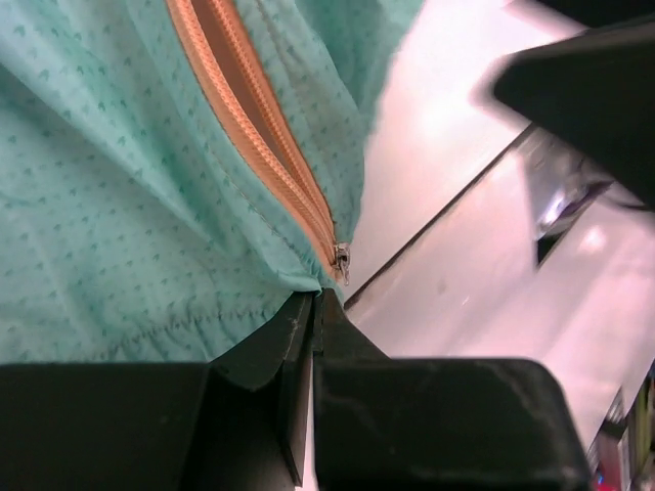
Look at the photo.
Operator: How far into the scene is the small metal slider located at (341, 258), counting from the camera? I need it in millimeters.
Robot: 165 mm.
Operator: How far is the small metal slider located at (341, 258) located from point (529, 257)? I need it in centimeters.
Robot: 25.0 cm.
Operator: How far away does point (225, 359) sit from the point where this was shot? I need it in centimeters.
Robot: 8.2 cm.
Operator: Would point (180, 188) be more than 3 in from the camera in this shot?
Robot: Yes.
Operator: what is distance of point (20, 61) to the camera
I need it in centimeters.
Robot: 11.5 cm.
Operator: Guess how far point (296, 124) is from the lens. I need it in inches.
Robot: 5.9 in.
